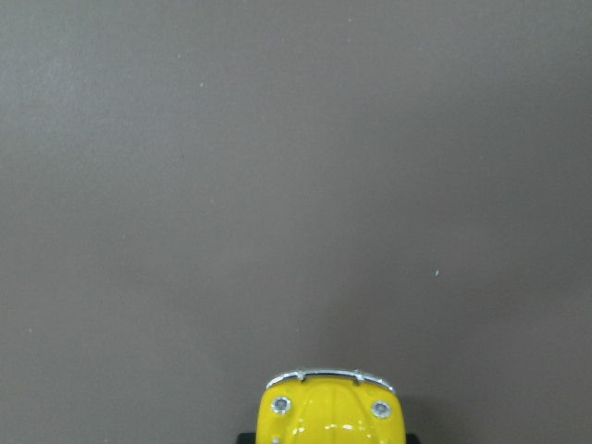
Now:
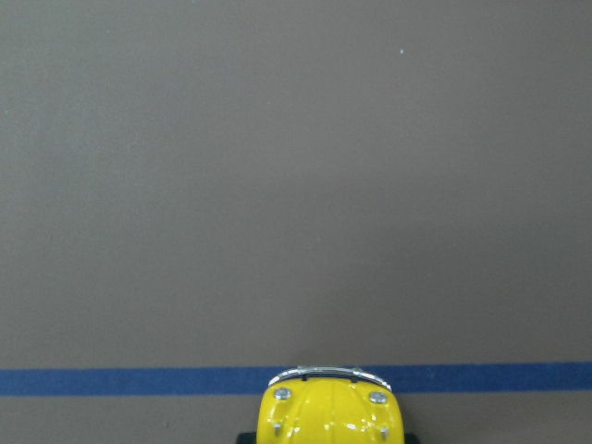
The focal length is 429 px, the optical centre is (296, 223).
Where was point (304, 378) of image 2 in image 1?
moved
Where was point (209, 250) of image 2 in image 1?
out of view
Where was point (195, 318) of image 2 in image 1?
out of view
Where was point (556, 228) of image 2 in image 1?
out of view
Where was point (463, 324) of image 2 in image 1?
out of view
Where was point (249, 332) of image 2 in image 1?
out of view
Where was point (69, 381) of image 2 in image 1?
out of view
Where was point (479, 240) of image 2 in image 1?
out of view
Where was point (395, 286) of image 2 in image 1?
out of view
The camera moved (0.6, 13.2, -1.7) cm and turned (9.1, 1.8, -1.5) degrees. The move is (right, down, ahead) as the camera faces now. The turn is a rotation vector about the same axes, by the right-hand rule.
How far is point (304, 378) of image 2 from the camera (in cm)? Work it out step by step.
Match in image 1: it moved, so can't triangulate
Depth by eye ≈ 14.8 cm
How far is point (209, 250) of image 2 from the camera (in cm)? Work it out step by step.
Match in image 1: out of view, so can't triangulate
Depth by eye ≈ 17.7 cm
